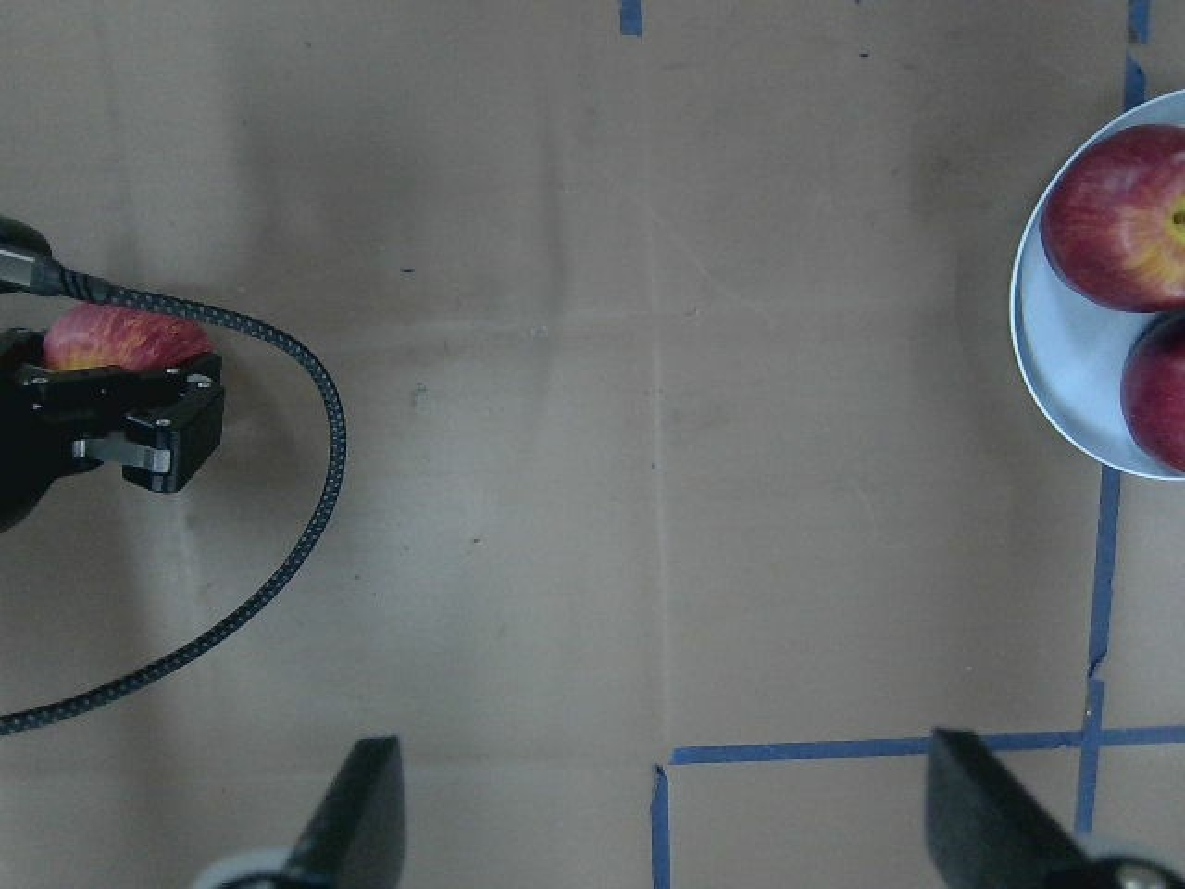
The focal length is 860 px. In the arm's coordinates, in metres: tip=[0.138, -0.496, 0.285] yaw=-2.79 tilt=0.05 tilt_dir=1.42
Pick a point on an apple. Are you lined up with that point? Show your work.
Apple: at (1113, 221)
Spot straight below the gripper: (635, 483)
Offset right in the image: about 0.194 m
Offset up in the image: about 0.119 m
Image right, in the arm's axes = (cos(yaw), sin(yaw)) = (cos(-2.79), sin(-2.79)) = (-0.939, -0.344)
Image up, in the arm's axes = (-sin(yaw), cos(yaw)) = (0.344, -0.939)
Move = offset right * image right + offset up * image up = 0.194 * (-0.939, -0.344) + 0.119 * (0.344, -0.939) = (-0.141, -0.178) m
Goal = tip + move = (0.138, -0.496) + (-0.141, -0.178) = (-0.003, -0.674) m
Length of the move = sqrt((-0.141)^2 + (-0.178)^2) = 0.227 m
Lined up (within 0.02 m)? 0.227 >= 0.02, so no
